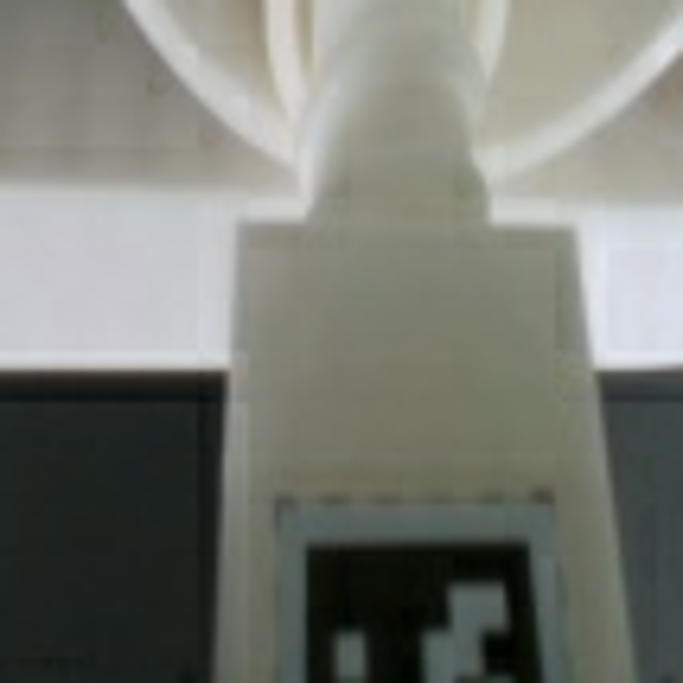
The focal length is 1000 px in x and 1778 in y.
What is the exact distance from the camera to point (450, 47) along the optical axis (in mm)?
97

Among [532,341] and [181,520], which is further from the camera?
[181,520]

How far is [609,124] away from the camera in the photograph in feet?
0.506

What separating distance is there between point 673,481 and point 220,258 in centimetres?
12.3

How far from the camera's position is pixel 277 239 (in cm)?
8.4

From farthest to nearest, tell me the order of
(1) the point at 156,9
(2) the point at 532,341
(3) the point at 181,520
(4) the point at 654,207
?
(3) the point at 181,520
(4) the point at 654,207
(1) the point at 156,9
(2) the point at 532,341

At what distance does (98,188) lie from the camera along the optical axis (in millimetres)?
138

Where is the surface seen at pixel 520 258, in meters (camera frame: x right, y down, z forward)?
(0.015, -0.004, 0.084)

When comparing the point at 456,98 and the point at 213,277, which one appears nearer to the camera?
the point at 456,98

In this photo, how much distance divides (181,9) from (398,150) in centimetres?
4.9

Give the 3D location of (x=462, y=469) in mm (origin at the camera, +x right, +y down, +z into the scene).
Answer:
(9, 6, 78)

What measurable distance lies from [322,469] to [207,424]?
0.412ft

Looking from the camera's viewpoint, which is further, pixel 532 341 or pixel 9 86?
pixel 9 86

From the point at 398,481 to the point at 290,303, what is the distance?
0.041 ft

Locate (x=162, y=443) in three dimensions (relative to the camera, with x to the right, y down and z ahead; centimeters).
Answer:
(-3.6, 1.1, 20.2)

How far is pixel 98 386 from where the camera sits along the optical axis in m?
0.194

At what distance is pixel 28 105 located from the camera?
0.469ft

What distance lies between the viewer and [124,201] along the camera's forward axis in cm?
13.9

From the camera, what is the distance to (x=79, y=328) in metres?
0.146

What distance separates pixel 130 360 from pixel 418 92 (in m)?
0.070

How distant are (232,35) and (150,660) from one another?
118 mm

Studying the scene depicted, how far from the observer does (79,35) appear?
150 millimetres

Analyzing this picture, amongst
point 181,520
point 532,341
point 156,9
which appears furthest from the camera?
point 181,520
